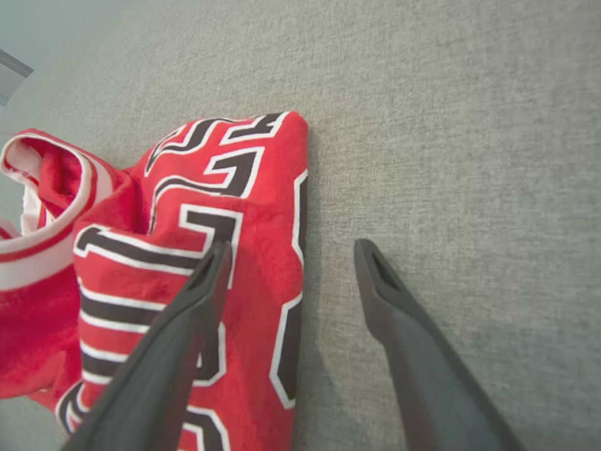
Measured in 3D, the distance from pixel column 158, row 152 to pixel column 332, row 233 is 0.098 m.
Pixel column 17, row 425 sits 0.196 m from the camera.
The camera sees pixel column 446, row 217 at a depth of 0.104 m.
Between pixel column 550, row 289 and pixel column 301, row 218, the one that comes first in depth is pixel column 550, row 289.
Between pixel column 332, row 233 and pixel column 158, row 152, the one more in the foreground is pixel column 332, row 233.
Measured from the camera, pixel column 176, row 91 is 0.189 m away.
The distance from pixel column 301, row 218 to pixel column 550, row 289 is 0.078 m.
